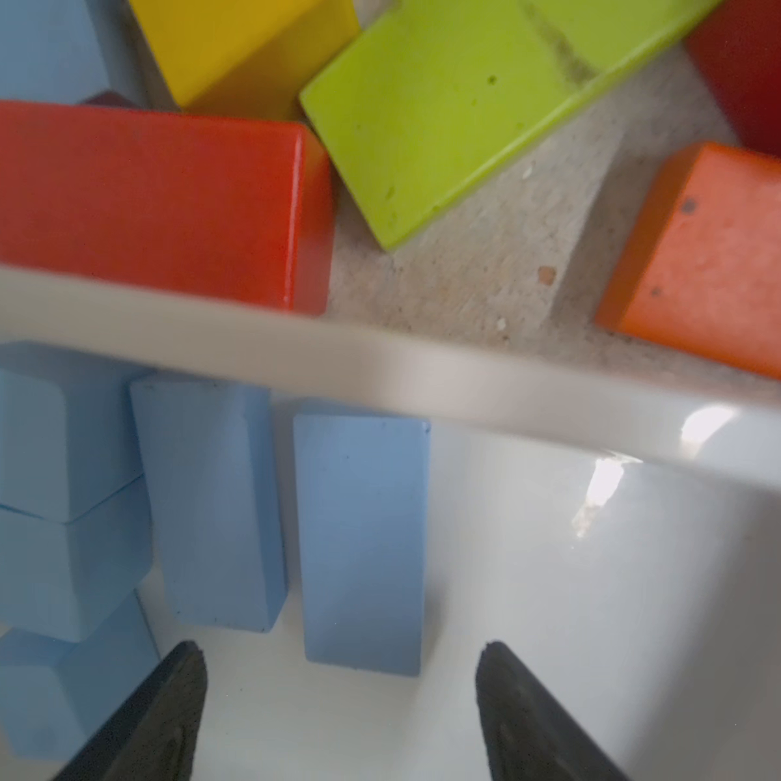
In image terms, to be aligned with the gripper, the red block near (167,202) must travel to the right.
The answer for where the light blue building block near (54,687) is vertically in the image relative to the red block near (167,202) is down.
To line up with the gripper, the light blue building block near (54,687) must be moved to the right in this image.
